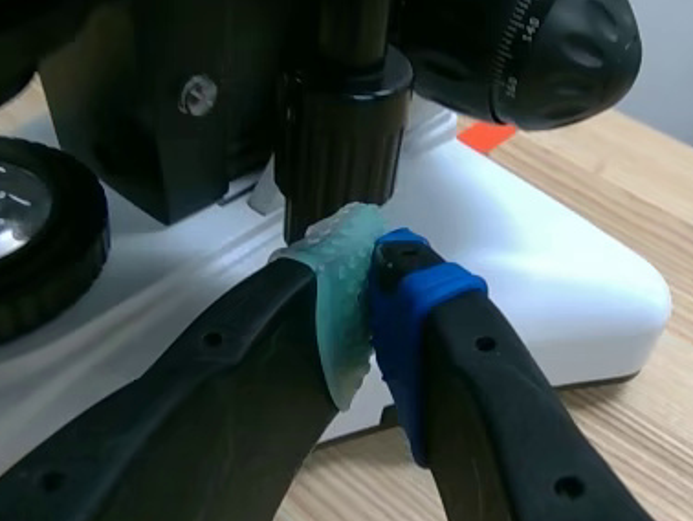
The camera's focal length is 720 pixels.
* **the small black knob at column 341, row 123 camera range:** 5.7 inches
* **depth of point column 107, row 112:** 6.6 inches
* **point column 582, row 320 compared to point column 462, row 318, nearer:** point column 462, row 318
